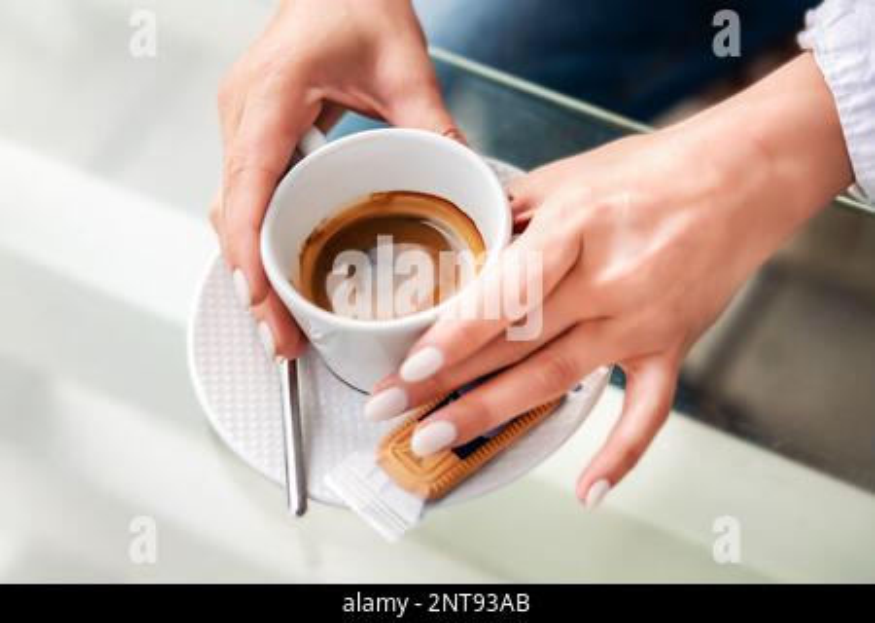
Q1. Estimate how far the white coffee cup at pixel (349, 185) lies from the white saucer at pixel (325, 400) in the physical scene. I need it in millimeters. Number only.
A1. 74

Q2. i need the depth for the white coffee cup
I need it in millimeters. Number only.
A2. 543

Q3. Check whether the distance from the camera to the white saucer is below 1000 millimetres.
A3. yes

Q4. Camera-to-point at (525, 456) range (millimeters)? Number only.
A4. 545

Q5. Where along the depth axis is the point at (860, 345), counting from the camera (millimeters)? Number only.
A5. 630

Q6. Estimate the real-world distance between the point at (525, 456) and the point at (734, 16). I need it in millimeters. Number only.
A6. 231

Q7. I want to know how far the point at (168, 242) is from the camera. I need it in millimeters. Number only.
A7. 659

